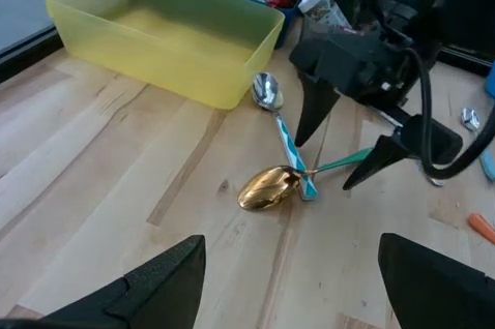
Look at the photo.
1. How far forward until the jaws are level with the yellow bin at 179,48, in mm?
The yellow bin at 179,48: 309 mm.
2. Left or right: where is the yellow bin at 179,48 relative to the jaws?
Left, judging by the image.
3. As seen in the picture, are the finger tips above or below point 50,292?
The finger tips appear above point 50,292 in the picture.
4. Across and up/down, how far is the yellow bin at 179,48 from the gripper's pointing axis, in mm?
The gripper should go 106 mm left and 77 mm up.
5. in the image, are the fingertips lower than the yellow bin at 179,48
Yes.
